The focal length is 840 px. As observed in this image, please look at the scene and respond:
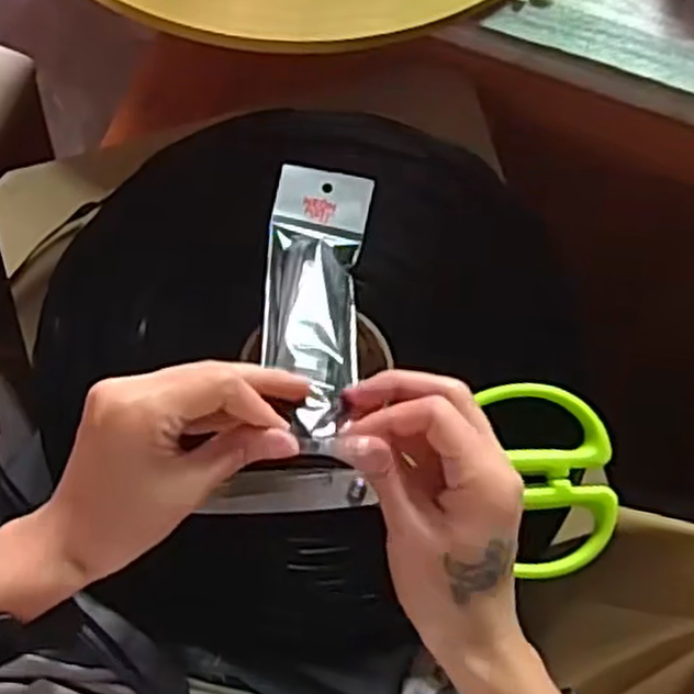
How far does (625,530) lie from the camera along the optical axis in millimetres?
503

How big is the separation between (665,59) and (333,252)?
0.699 ft

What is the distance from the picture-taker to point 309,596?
43.3cm

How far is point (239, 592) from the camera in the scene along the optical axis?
0.425m

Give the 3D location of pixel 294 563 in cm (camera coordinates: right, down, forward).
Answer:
(-2.9, 11.2, 43.1)

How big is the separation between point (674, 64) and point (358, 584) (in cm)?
32.7

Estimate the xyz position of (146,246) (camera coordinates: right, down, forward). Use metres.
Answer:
(-0.109, -0.053, 0.442)

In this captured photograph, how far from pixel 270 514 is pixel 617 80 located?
0.992 feet

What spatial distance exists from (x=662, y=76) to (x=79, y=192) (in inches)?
12.72

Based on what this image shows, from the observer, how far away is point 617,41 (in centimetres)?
50.8

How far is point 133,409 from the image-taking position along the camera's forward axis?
0.326m

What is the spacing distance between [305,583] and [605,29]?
1.130 feet

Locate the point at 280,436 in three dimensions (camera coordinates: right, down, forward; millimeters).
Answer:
(-31, 39, 358)

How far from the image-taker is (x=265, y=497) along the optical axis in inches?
16.77

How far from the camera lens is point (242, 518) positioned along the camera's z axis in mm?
424

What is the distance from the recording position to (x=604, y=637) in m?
0.489

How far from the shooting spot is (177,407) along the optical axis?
330 mm

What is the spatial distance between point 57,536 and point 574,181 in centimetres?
46.4
